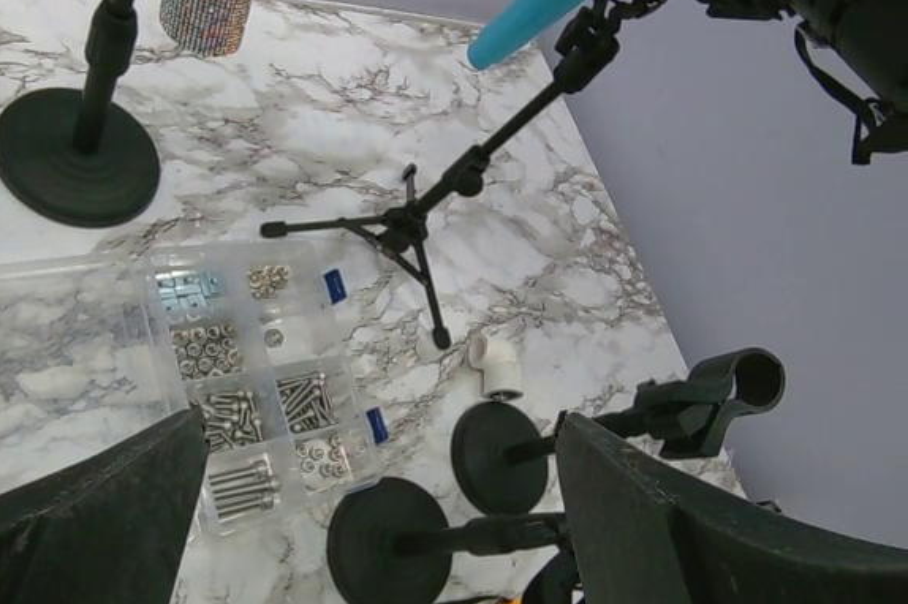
Which direction, right or left, takes the gripper closer to the white elbow fitting?
Right

Would a 0.53 m advance of the gripper push its fingertips past the spot where they're even with the white elbow fitting?
Yes

